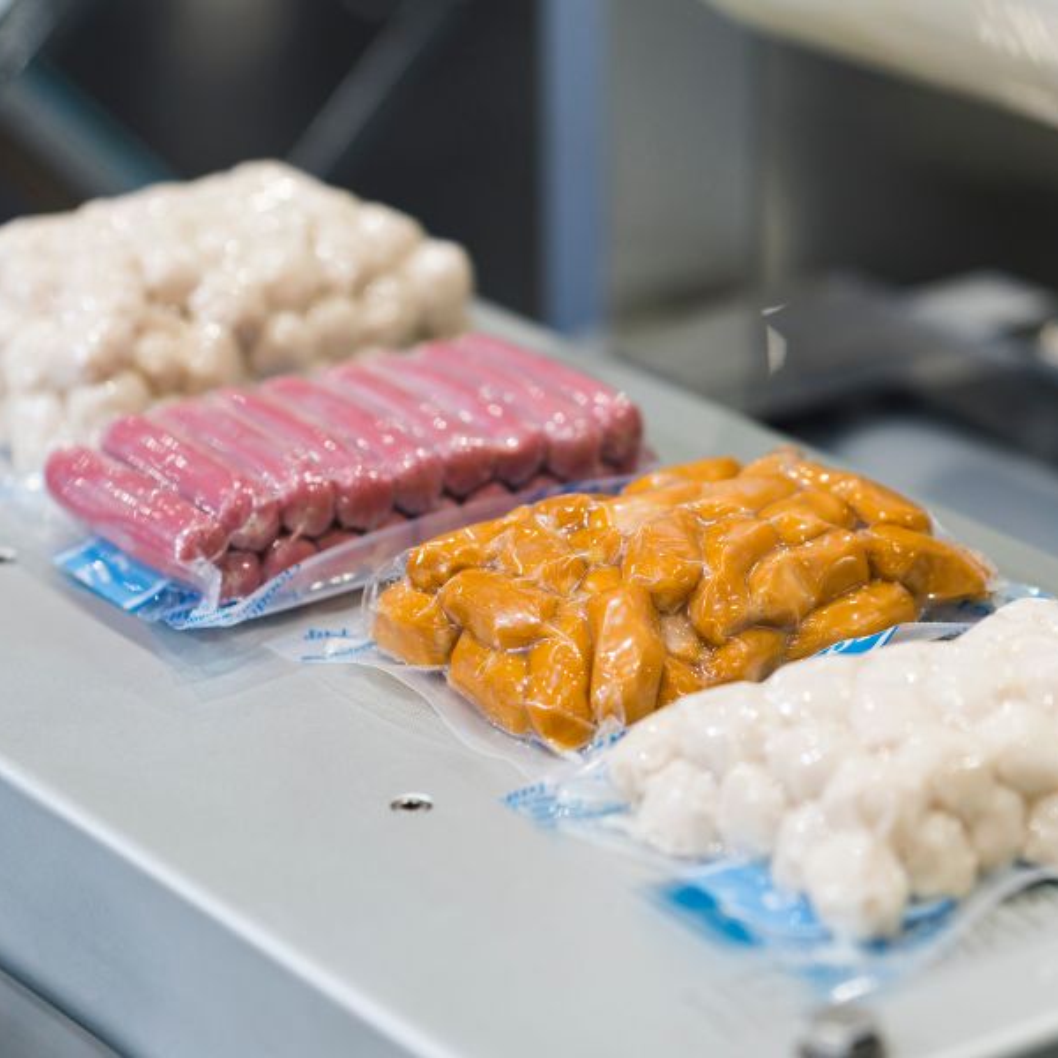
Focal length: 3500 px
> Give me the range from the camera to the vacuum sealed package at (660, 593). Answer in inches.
49 in
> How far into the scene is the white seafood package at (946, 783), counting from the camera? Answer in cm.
111 cm
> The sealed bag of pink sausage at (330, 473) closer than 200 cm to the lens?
yes
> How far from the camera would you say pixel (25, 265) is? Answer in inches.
59 in
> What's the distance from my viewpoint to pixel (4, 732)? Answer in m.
1.23 m
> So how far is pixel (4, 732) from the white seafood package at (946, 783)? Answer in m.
0.34 m
